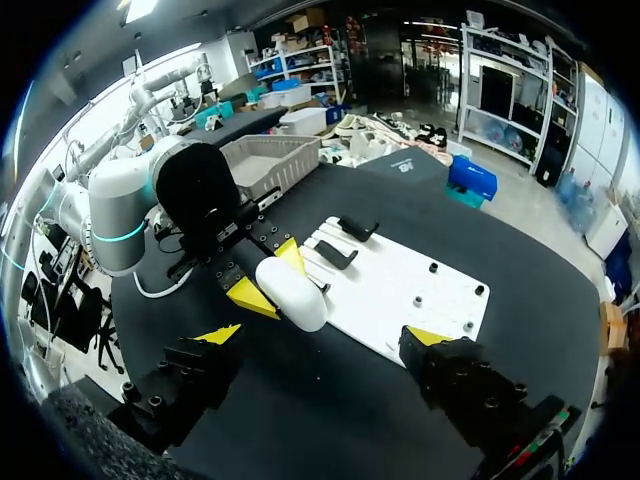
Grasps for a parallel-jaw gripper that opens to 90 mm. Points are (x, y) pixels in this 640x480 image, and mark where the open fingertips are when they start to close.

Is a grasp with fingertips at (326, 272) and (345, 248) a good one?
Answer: Yes

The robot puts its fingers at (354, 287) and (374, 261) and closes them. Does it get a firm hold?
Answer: No

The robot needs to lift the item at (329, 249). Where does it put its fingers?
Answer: [[327, 270], [343, 250]]

